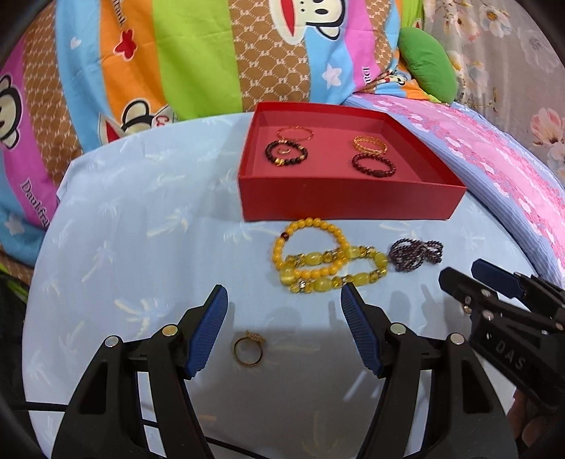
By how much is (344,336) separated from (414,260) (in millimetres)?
92

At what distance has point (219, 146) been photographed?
30.6cm

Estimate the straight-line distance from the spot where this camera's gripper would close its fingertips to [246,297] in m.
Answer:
0.036

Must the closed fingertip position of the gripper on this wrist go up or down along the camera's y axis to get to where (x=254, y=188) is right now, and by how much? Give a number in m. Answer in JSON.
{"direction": "up", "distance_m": 0.067}

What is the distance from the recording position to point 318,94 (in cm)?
38.9

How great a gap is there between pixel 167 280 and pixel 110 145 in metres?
0.330

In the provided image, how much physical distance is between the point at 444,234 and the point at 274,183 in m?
0.193

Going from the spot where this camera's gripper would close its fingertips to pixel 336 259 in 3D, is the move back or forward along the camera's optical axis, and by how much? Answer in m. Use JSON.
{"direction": "forward", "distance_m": 0.037}

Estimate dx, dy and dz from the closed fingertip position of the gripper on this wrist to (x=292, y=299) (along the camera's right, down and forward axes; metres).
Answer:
(0.007, 0.016, 0.020)

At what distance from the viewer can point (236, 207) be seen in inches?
8.45

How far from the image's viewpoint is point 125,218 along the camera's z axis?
0.203 metres

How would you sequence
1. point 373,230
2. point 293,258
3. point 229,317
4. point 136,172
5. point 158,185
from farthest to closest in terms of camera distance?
point 136,172 → point 158,185 → point 373,230 → point 293,258 → point 229,317

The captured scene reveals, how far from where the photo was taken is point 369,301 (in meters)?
0.148

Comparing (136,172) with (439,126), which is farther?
(439,126)

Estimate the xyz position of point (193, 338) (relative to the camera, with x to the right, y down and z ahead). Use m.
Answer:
(-0.034, 0.041, 0.070)

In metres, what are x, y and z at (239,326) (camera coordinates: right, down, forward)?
(-0.029, 0.066, 0.136)

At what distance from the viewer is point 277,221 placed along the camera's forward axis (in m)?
0.201

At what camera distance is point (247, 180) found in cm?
16.3

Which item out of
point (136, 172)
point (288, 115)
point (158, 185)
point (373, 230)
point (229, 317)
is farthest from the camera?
point (288, 115)

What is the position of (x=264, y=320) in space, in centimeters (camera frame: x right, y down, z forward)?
(-1.2, 6.2, 14.0)

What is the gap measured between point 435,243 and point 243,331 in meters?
0.182

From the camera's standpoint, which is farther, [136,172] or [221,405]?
[136,172]

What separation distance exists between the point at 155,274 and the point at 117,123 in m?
0.344

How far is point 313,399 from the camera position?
10.2 centimetres

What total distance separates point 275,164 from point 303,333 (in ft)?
0.666

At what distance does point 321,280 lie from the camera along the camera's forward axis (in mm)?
154

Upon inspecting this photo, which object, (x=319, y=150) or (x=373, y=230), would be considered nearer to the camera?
(x=373, y=230)
